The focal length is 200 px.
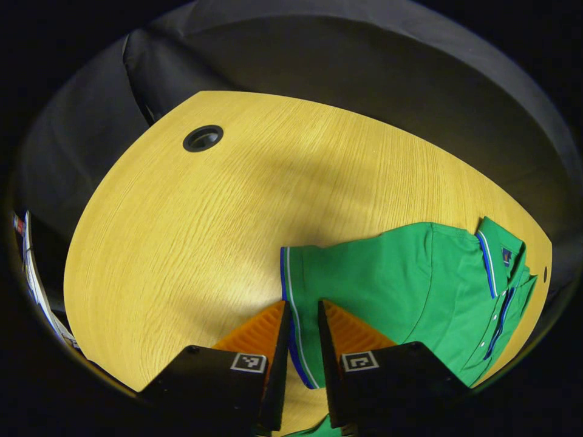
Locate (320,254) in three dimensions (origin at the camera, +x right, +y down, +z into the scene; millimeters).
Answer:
(24, 33, 157)

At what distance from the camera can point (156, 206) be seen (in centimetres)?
17.7

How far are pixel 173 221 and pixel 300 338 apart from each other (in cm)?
16.8

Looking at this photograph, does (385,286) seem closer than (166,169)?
Yes

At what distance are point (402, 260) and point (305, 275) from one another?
0.090m

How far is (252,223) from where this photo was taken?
0.169 meters

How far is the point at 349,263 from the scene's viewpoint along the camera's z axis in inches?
6.02

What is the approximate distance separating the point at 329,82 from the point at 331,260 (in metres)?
0.264

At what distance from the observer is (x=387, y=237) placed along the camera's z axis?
0.161 meters

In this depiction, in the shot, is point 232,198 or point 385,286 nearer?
point 385,286

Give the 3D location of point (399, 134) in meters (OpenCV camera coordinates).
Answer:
(0.156, -0.143, 0.230)

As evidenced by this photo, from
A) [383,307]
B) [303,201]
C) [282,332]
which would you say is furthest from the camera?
[303,201]

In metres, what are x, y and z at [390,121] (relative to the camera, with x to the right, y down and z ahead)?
(0.146, -0.168, 0.231)

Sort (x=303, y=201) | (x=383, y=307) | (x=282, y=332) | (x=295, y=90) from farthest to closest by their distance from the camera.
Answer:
(x=295, y=90) → (x=303, y=201) → (x=383, y=307) → (x=282, y=332)

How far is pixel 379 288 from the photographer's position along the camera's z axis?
0.466 feet

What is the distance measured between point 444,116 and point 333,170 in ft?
0.647

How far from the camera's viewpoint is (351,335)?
0.087 meters

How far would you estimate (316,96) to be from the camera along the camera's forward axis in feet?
0.795

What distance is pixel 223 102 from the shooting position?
0.857 ft

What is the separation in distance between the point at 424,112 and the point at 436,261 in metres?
0.225

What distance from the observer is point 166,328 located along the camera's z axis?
12.3 centimetres

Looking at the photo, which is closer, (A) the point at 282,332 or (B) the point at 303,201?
(A) the point at 282,332

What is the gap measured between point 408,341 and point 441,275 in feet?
0.261
